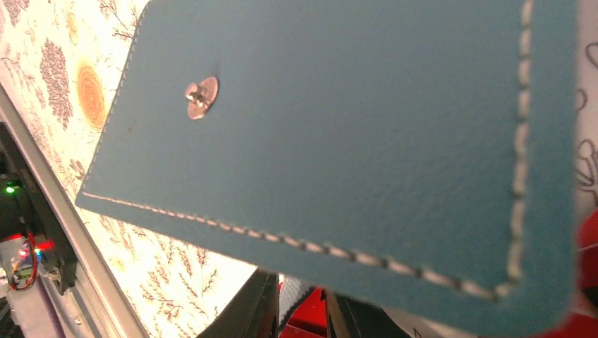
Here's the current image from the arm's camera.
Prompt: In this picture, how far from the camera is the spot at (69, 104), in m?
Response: 0.21

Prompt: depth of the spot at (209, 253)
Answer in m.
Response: 0.14

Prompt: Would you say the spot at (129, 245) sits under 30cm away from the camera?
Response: Yes

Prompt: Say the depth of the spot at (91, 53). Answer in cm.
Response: 17

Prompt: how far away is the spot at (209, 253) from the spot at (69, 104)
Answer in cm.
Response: 16

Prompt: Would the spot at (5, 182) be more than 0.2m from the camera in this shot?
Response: Yes

